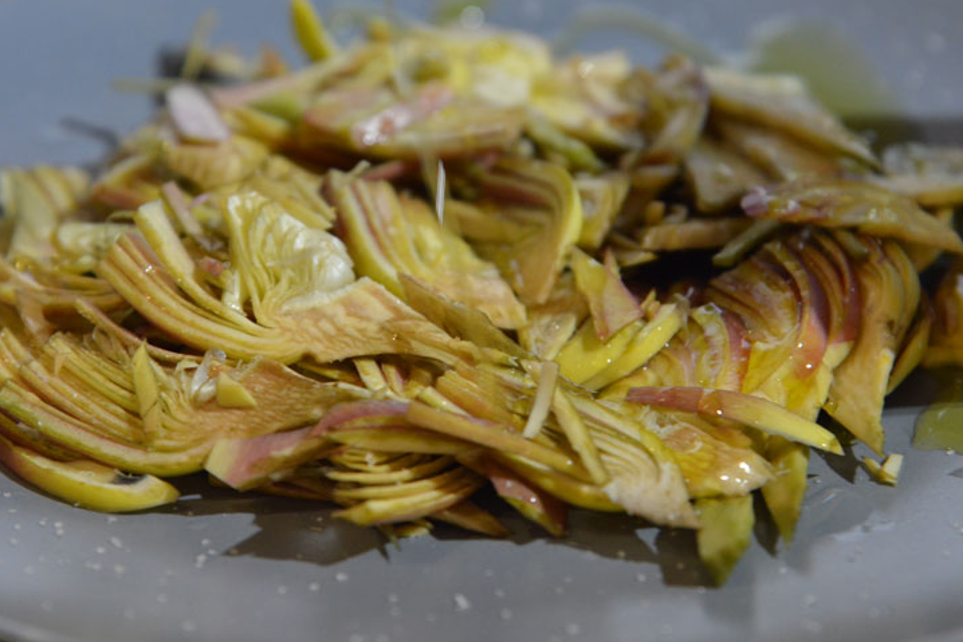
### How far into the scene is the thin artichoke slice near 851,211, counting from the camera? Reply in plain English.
The z-distance from the camera to the thin artichoke slice near 851,211 is 30.1 centimetres.

